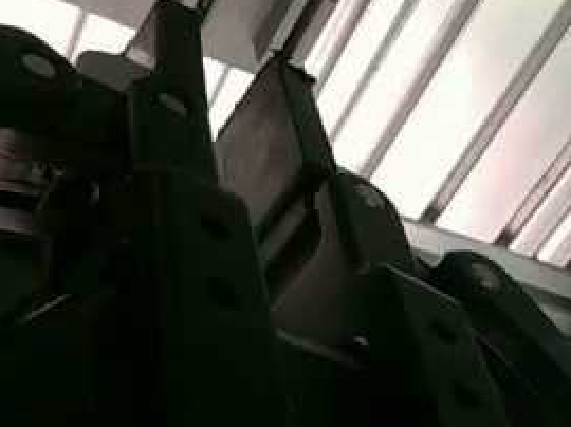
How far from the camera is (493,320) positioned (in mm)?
119

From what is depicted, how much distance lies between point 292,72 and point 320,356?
70 millimetres

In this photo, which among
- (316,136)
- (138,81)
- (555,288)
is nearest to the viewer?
(138,81)

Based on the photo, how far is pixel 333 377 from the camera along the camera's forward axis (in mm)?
92

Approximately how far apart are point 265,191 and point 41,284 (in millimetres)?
43

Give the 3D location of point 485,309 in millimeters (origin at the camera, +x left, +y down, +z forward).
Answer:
(-26, 13, 120)

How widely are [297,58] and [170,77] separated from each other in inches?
7.92

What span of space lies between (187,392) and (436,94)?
0.31 meters

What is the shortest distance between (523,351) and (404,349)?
2.9cm

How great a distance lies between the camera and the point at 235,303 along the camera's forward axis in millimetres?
82

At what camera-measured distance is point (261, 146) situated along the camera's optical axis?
0.14 meters

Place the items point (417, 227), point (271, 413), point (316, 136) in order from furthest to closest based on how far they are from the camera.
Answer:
point (417, 227), point (316, 136), point (271, 413)

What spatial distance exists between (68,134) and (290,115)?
0.05 meters

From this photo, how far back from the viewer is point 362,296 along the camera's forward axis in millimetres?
103

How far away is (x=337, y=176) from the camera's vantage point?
12.8cm

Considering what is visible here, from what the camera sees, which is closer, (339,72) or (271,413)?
(271,413)

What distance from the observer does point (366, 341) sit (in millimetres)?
100

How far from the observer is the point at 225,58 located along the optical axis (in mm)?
332

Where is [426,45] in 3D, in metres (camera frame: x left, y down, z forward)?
(-0.057, -0.069, 0.348)

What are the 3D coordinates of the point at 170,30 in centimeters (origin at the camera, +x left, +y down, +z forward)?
(1.9, -3.0, 13.5)

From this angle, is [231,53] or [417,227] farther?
[417,227]

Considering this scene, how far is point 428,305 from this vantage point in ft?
0.33

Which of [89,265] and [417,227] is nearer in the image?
[89,265]
